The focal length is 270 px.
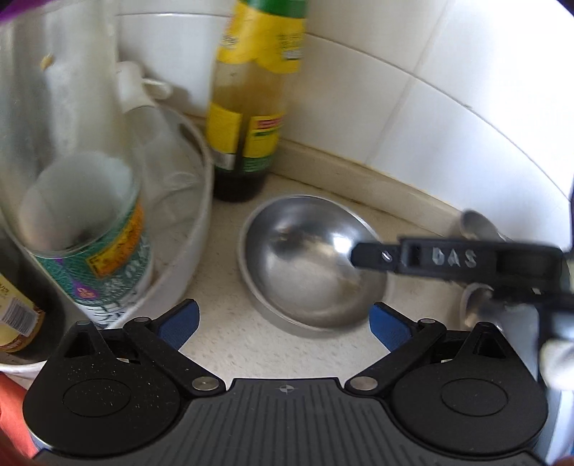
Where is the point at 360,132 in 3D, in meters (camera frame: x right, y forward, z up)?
(0.079, 0.266, 0.121)

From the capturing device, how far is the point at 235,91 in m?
0.172

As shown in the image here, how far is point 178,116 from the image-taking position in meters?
0.231

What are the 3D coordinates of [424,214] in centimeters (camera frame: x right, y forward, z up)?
(17.8, 31.5, 3.9)

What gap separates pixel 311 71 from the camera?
22.3 centimetres

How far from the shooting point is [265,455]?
0.124ft

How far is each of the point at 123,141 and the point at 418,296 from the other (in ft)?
0.934

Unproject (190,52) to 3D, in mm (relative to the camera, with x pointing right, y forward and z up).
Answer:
(-102, 215, 201)

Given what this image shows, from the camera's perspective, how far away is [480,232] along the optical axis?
290 millimetres

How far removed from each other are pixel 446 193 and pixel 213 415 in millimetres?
351

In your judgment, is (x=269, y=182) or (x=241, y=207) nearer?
(x=241, y=207)

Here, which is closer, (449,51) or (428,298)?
(449,51)

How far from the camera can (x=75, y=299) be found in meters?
0.098

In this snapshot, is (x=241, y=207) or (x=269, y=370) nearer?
(x=269, y=370)

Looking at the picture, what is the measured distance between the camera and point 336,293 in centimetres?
21.2

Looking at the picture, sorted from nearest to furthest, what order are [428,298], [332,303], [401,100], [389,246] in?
[389,246]
[332,303]
[401,100]
[428,298]

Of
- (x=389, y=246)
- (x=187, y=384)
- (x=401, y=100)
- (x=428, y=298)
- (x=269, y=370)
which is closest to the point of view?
(x=187, y=384)

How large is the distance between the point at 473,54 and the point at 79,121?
1.001 ft

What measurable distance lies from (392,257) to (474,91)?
21.6 centimetres

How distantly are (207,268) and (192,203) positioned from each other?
0.206ft

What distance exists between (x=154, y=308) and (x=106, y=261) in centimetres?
6.5

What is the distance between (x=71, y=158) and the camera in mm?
59

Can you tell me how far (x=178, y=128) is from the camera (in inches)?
8.57
